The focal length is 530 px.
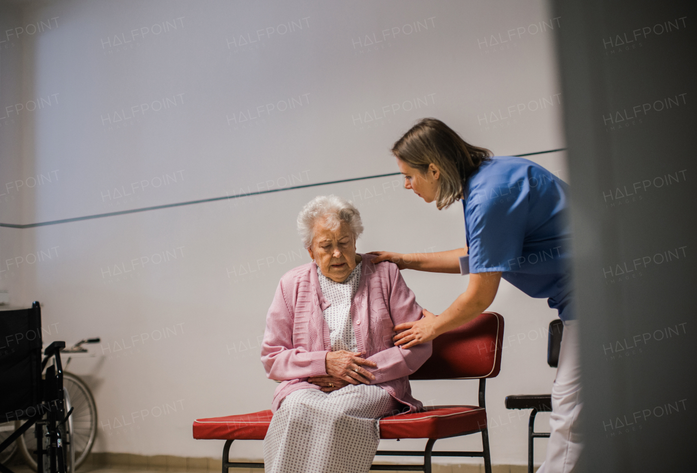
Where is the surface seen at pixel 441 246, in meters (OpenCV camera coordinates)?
(0.55, 0.06, 3.14)

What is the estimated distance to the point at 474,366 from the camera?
2.03m

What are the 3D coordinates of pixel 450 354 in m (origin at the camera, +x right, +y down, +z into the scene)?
(0.40, 0.46, 2.08)

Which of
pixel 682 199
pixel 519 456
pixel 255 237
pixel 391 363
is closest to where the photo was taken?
pixel 682 199

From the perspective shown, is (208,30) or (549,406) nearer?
(549,406)

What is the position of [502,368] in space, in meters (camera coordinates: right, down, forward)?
(0.86, 0.73, 2.96)

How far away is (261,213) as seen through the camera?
361cm

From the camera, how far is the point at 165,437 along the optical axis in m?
3.69

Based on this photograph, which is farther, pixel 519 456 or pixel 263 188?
pixel 263 188

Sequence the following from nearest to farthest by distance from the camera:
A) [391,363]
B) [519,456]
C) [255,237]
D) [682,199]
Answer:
[682,199] < [391,363] < [519,456] < [255,237]

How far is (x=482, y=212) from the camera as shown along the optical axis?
162cm

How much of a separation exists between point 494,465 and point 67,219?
3.57 meters

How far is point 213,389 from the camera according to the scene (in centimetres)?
360

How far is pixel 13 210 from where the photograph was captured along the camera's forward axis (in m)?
4.32

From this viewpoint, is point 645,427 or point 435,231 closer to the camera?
point 645,427

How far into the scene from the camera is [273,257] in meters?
3.53

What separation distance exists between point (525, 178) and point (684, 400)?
152 centimetres

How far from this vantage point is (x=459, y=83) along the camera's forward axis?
3.20 metres

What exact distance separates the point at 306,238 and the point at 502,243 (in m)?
0.80

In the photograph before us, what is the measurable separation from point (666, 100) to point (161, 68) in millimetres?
4307

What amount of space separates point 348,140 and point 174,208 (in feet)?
4.60

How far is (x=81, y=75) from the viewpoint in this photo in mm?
4316

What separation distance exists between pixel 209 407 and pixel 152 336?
2.25 feet
